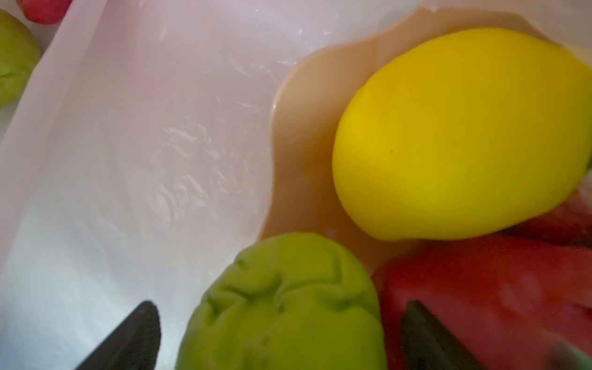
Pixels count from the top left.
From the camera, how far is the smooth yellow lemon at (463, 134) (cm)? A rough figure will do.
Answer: ~10 cm
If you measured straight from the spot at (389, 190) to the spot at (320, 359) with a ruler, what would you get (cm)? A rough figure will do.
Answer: ~5 cm
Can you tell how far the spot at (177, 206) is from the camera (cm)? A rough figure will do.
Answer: ~19 cm
